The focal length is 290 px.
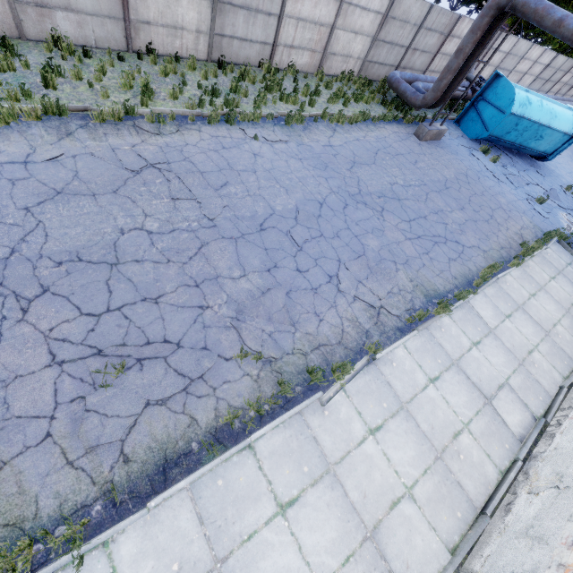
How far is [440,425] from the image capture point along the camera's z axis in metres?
5.70

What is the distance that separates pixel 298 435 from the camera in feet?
15.7

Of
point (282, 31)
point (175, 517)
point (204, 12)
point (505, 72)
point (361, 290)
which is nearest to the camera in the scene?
point (175, 517)

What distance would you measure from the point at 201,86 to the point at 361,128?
670 centimetres

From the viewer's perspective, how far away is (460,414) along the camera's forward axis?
5.99 meters

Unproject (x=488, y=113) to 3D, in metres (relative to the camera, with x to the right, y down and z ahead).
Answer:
(10.74, -9.22, 15.24)

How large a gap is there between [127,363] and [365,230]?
22.7 feet

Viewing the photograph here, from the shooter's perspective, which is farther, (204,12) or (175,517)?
(204,12)

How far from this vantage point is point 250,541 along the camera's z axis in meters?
3.86

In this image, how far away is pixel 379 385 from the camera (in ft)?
19.0

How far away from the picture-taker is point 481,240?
10305 mm

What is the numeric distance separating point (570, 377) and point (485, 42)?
1307cm

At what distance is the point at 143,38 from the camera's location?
988 centimetres

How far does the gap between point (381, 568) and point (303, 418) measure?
225cm

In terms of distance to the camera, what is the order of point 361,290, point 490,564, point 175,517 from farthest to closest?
point 361,290 > point 490,564 > point 175,517

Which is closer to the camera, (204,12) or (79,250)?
(79,250)

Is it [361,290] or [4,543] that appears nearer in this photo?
[4,543]

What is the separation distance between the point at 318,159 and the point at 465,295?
249 inches

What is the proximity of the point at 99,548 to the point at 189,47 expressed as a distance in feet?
46.7

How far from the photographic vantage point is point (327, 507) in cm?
435

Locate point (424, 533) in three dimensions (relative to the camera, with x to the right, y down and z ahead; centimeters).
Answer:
(218, 389, 452)

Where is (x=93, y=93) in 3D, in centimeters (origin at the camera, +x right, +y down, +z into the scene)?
(-547, -547, 812)

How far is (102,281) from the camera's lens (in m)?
5.21
